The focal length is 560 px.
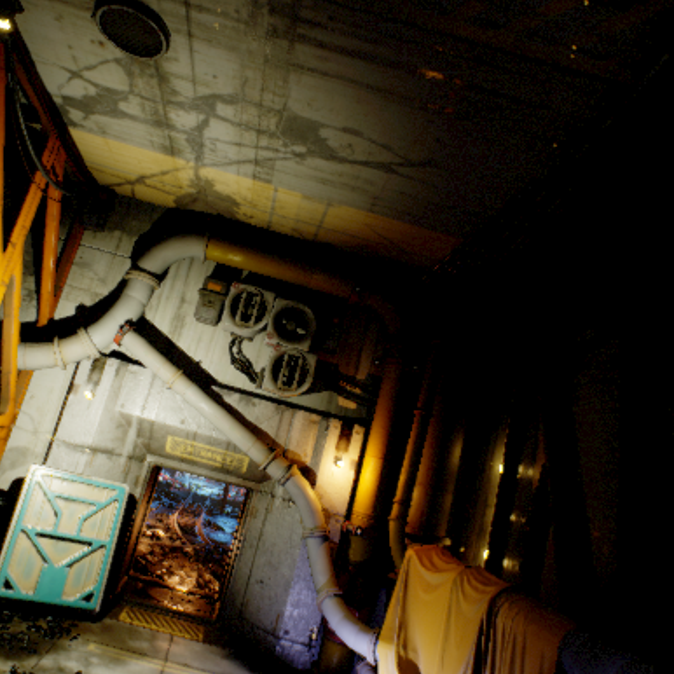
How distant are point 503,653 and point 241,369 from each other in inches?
241

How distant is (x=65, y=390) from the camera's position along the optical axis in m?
9.53

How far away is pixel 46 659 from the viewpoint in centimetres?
667

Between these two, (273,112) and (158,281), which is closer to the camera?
(273,112)

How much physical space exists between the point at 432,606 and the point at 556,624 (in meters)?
2.43

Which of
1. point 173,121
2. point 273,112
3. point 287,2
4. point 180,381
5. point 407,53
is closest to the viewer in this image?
point 287,2

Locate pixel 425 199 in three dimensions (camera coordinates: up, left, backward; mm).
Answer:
(1960, -1221, -8159)

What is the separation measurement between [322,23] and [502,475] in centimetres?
685

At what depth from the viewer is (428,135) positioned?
263 inches

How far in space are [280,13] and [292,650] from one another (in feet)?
29.7

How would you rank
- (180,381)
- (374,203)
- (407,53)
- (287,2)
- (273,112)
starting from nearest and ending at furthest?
1. (287,2)
2. (407,53)
3. (273,112)
4. (374,203)
5. (180,381)

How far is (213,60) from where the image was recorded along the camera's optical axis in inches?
240

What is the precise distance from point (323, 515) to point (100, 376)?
456cm

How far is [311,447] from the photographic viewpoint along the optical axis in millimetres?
9895

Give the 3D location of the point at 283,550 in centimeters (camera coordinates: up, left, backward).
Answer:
(-365, 94, -953)

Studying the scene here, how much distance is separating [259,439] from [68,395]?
11.0 feet

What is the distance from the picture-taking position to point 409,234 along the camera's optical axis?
30.7 ft

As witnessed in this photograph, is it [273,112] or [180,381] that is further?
[180,381]

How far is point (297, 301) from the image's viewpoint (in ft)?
34.9

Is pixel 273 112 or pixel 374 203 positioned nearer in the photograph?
pixel 273 112

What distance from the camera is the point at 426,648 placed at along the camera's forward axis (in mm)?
7231

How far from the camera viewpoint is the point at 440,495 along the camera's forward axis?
9525 millimetres

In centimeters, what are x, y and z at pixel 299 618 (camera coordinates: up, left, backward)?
(-464, 65, -921)
